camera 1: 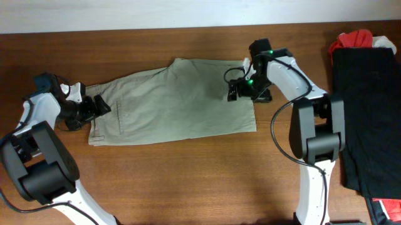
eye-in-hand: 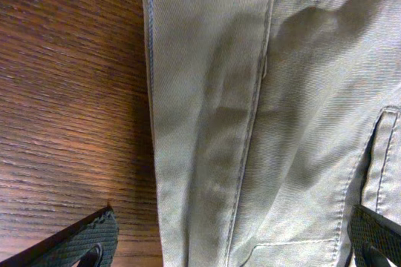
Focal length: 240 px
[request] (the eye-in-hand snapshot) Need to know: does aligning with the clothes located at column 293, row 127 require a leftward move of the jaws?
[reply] no
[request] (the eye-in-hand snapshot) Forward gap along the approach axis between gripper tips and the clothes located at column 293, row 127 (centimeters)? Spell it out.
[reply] three centimetres
